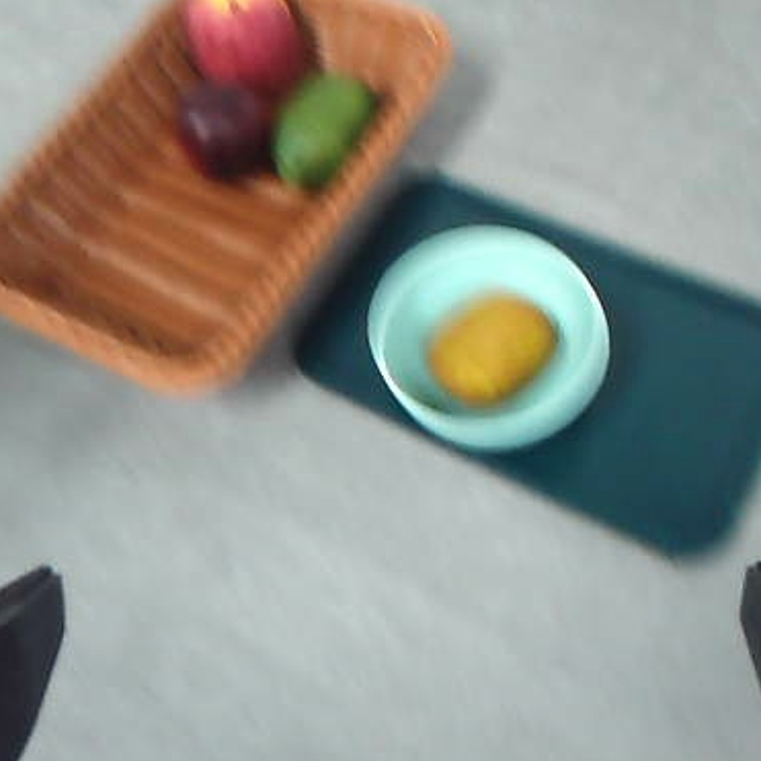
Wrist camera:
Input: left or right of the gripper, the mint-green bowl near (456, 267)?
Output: right
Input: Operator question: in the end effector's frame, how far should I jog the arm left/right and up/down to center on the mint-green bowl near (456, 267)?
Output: right by 3.0 cm; down by 5.8 cm
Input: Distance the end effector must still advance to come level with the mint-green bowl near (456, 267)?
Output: 39.2 cm
